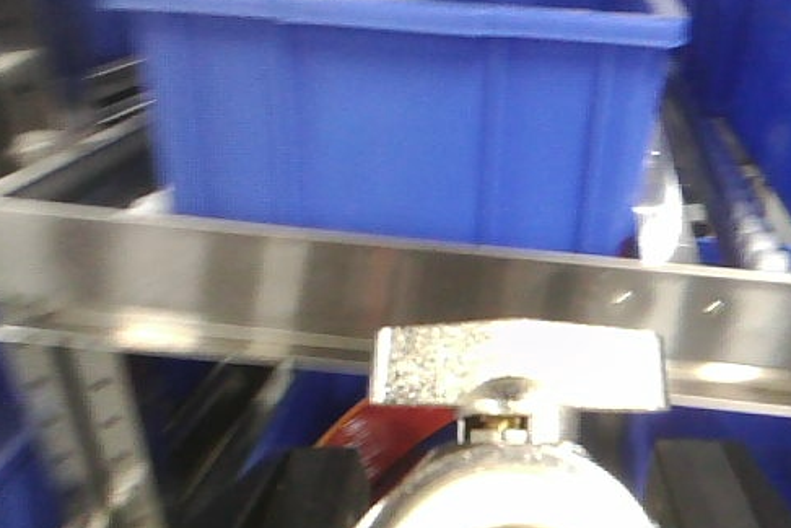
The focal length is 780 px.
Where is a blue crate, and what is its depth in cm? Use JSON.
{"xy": [430, 85], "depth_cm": 45.4}
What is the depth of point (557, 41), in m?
0.471
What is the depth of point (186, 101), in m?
0.517
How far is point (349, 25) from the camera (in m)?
0.462
